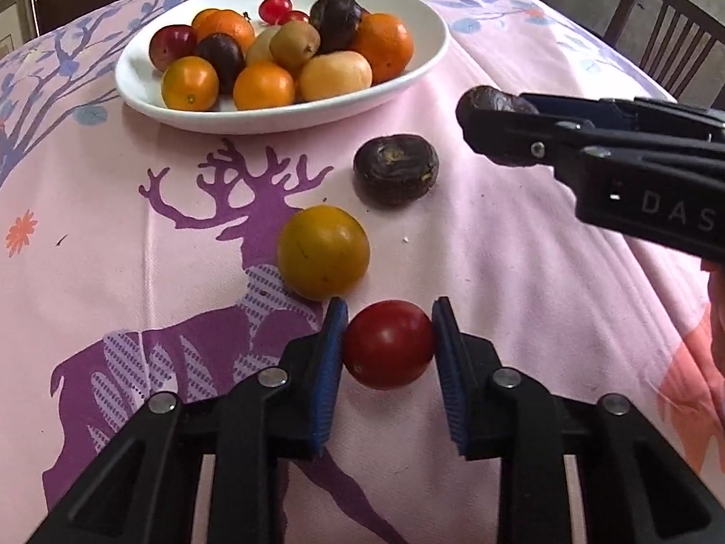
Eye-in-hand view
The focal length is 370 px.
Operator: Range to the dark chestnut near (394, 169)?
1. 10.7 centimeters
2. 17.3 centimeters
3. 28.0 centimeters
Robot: 2.
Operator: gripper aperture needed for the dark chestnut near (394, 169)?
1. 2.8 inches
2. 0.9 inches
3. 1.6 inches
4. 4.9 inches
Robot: 3.
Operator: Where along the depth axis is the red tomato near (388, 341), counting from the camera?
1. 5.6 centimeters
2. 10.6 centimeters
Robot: 2.
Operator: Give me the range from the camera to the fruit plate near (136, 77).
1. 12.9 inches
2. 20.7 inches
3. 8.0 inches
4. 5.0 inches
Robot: 3.
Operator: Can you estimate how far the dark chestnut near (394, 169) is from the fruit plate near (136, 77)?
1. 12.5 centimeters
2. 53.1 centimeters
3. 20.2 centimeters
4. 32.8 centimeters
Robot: 3.
